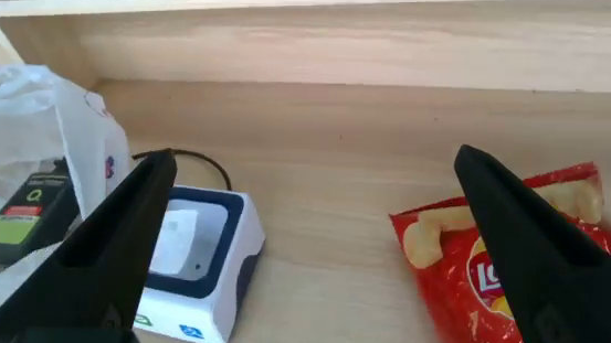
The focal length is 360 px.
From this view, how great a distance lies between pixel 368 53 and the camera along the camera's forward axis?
471 millimetres

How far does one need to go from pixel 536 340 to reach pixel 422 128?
395 millimetres

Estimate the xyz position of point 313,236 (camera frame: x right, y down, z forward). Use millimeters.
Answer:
(6, 63, 351)

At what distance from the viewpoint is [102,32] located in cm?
52.0

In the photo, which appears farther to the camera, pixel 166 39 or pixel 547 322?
pixel 166 39

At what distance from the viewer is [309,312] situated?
0.979ft

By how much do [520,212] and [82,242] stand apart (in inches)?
4.18

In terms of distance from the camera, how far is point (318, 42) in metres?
0.472

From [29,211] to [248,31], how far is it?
0.330 meters

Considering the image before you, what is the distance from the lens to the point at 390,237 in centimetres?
34.6

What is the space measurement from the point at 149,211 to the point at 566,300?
0.099 meters

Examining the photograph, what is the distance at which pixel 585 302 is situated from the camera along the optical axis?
0.227ft

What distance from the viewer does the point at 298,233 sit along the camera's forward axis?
35.3 centimetres

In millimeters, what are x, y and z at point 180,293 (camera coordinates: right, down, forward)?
(-89, 87, 251)

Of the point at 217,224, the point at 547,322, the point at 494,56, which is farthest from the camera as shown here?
the point at 494,56

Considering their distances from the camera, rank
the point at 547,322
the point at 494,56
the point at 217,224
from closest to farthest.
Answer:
the point at 547,322 < the point at 217,224 < the point at 494,56

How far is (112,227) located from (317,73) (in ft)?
1.468

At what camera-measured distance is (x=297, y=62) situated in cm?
49.7

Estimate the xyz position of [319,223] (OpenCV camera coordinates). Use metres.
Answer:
(0.013, 0.052, 0.361)

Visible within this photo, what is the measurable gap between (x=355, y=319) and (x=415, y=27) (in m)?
0.340

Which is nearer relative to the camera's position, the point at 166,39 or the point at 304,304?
the point at 304,304

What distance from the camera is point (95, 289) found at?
0.070m

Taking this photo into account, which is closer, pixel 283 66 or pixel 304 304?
pixel 304 304
